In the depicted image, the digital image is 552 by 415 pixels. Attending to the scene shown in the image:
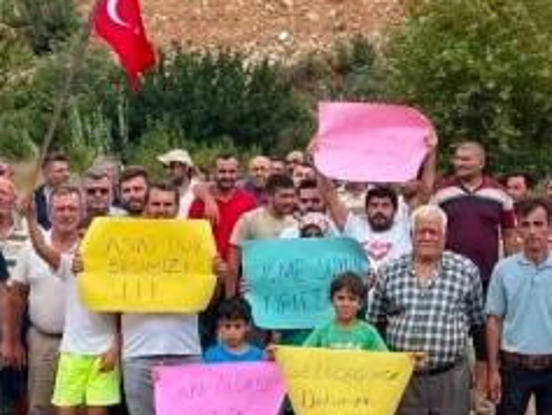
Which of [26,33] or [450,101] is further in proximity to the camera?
[26,33]

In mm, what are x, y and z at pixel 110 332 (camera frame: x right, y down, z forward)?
(-876, 664, 7338)

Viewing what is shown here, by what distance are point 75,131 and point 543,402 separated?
2246 cm

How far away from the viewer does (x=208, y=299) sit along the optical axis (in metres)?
7.33

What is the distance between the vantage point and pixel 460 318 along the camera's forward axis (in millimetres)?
6854

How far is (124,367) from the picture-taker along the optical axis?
729 centimetres

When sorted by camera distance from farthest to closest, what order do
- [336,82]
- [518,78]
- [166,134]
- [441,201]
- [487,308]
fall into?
1. [336,82]
2. [166,134]
3. [518,78]
4. [441,201]
5. [487,308]

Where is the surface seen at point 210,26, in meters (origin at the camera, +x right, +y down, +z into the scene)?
(-1.78, -4.99, 37.52)

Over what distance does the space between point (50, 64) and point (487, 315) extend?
89.3 ft

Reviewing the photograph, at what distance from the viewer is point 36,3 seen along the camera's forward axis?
36239 mm

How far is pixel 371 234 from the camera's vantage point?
24.6 feet

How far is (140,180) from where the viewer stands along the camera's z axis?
25.2 feet

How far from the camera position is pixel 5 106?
2742 cm

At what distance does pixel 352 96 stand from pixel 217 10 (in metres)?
8.29

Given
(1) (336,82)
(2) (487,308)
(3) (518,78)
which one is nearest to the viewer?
(2) (487,308)

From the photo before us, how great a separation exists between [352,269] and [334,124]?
128cm

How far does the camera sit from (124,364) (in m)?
7.28

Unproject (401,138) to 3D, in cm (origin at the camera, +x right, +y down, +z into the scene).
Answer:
(78, -43, 835)

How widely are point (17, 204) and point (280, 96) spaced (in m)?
21.5

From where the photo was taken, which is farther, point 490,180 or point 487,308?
point 490,180

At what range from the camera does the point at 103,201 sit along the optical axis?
26.5 ft

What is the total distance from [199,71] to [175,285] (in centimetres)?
2204

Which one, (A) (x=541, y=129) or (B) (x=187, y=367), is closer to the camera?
(B) (x=187, y=367)
